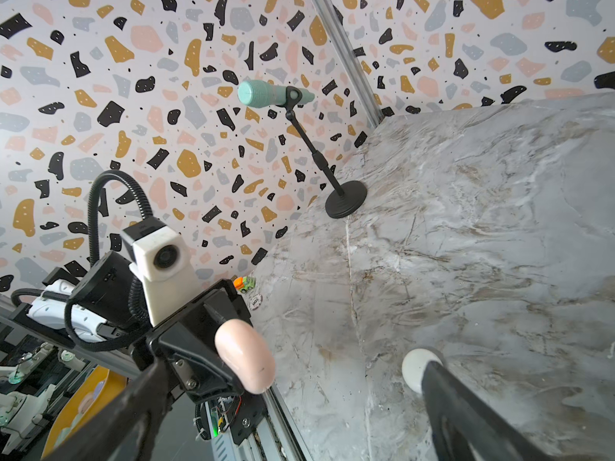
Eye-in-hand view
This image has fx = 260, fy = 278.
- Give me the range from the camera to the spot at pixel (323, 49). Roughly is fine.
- Around 76cm.
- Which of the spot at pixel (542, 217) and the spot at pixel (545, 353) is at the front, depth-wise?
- The spot at pixel (545, 353).
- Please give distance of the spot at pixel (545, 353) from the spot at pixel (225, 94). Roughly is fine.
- Around 76cm.
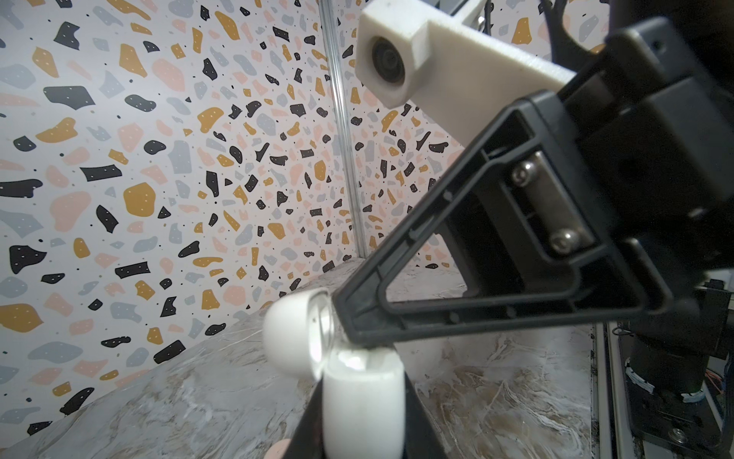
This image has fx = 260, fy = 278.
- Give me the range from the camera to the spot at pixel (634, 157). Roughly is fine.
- Around 7cm.
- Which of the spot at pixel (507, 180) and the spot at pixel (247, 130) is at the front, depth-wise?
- The spot at pixel (507, 180).
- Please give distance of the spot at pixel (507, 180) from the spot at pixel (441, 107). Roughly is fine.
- Around 6cm.
